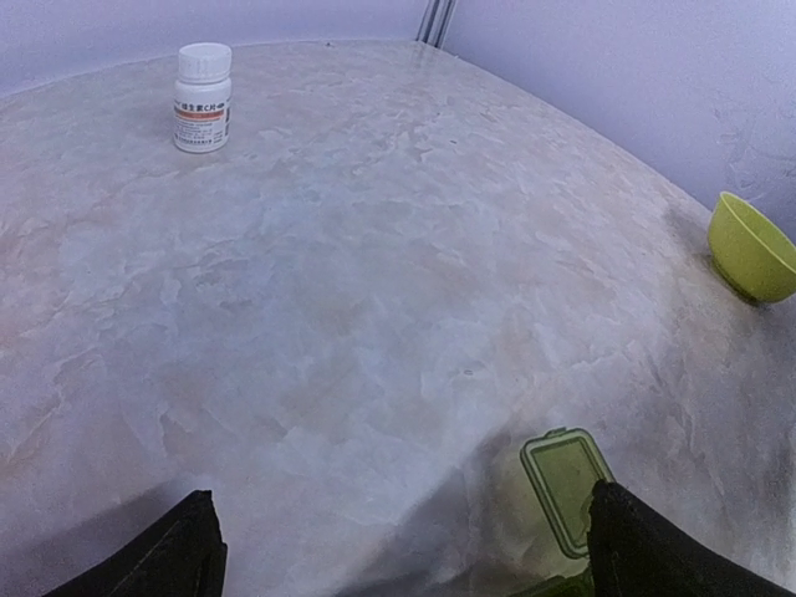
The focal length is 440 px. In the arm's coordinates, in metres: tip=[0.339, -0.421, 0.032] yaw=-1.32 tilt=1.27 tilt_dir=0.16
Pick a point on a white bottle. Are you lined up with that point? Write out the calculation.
White bottle: pixel (203, 86)
Where the gripper would land if lowered straight down: (380, 542)
Offset right in the picture ~ -0.112 m
Offset up in the picture ~ 0.189 m
Picture right, in the arm's axes = (cos(yaw), sin(yaw)) = (cos(-1.32), sin(-1.32)) = (0.248, -0.969)
Picture up, in the arm's axes = (-sin(yaw), cos(yaw)) = (0.969, 0.248)
Move = offset right * picture right + offset up * picture up = -0.112 * (0.248, -0.969) + 0.189 * (0.969, 0.248) = (0.155, 0.155) m
New position = tip + move = (0.339, -0.421) + (0.155, 0.155) = (0.494, -0.266) m
Distance to move = sqrt(0.155**2 + 0.155**2) = 0.219 m
Lined up (within 0.02 m)? 0.219 >= 0.02, so no
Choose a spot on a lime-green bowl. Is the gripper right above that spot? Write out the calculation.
Lime-green bowl: pixel (753, 254)
Where the gripper would land if lowered straight down: (380, 542)
Offset right in the picture ~ 0.270 m
Offset up in the picture ~ 0.172 m
Picture right, in the arm's axes = (cos(yaw), sin(yaw)) = (cos(-1.32), sin(-1.32)) = (0.248, -0.969)
Picture up, in the arm's axes = (-sin(yaw), cos(yaw)) = (0.969, 0.248)
Move = offset right * picture right + offset up * picture up = 0.270 * (0.248, -0.969) + 0.172 * (0.969, 0.248) = (0.234, -0.219) m
New position = tip + move = (0.339, -0.421) + (0.234, -0.219) = (0.573, -0.640) m
Distance to move = sqrt(0.234**2 + (-0.219)**2) = 0.320 m
Lined up (within 0.02 m)? 0.320 >= 0.02, so no
